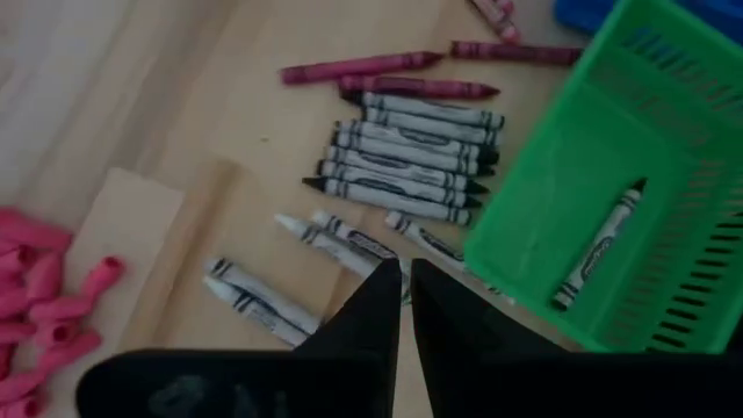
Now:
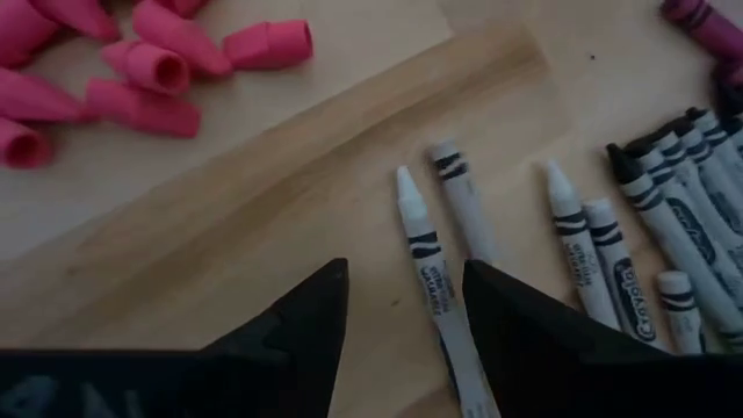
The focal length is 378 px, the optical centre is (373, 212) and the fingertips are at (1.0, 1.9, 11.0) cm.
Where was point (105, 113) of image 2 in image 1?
[51, 368]
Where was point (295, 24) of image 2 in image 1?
[101, 267]
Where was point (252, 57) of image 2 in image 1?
[97, 287]
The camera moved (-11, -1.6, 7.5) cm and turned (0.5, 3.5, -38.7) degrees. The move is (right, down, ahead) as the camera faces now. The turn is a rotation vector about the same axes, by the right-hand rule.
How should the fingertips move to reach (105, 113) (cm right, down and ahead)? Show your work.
Same point in image 1: (51, 368)
Lens distortion: small
Without the rotation = (51, 368) rotated by (-0.5, -3.5, 38.7) degrees = (-21, 123)
Disparity in x = -21 − 105 = -126 px
Pixels from centre = -21 − 373 = -394 px
Depth = (focal length × move right − pixels from centre × move ahead) ÷ disparity = (378 × (-11) − (-394) × 7.5) ÷ (-126) = (-4158 − (-2955)) ÷ (-126) = -1203 ÷ (-126) = 9.5 cm
Right of the camera ≈ -6.9 cm
Down from the camera ≈ -2.5 cm
From the fingertips = (right, down, depth) − fingertips = (-6.9, -2.5, 9.5) − (1.0, 1.9, 11.0) = (-7.9, -4.4, -1.5) cm
Would the fingertips close on that exact spot? no
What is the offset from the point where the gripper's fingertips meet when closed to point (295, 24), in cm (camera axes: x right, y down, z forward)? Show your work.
Same point in image 1: (101, 267)
Lens distortion: small
Without the rotation = (101, 267) rotated by (-0.5, -3.5, 38.7) degrees = (92, 74)
Disparity in x = 92 − 295 = -203 px
Pixels from centre = 92 − 373 = -281 px
Depth = (focal length × move right − pixels from centre × move ahead) ÷ disparity = (378 × (-11) − (-281) × 7.5) ÷ (-203) = (-4158 − (-2107.5)) ÷ (-203) = -2050.5 ÷ (-203) = 10.1 cm
Right of the camera = (x − centre x) × depth ÷ focal length = (295 − 373) × 10.1 ÷ 378 = -2.1 cm
Down from the camera = (y − centre y) × depth ÷ focal length = (24 − 212) × 10.1 ÷ 378 = -5.0 cm
From the fingertips = (right, down, depth) − fingertips = (-2.1, -5.0, 10.1) − (1.0, 1.9, 11.0) = (-3.1, -6.9, -0.9) cm
Would the fingertips close on that exact spot? no
